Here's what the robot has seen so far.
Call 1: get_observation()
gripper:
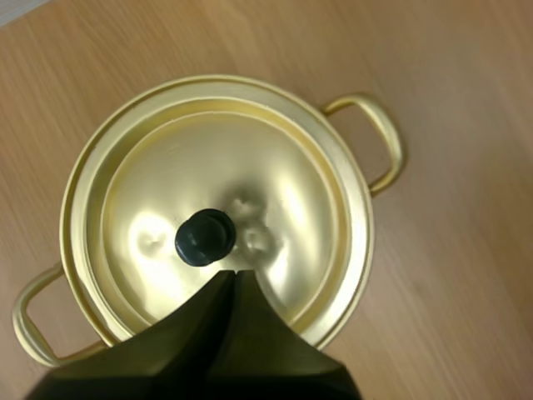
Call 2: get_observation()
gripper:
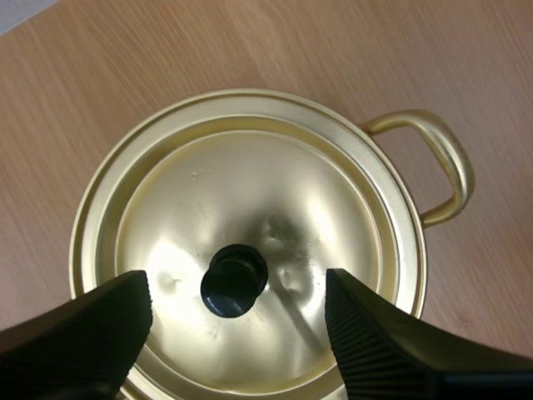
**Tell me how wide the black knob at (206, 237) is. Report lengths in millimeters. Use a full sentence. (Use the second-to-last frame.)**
The true width of the black knob at (206, 237) is 31mm.

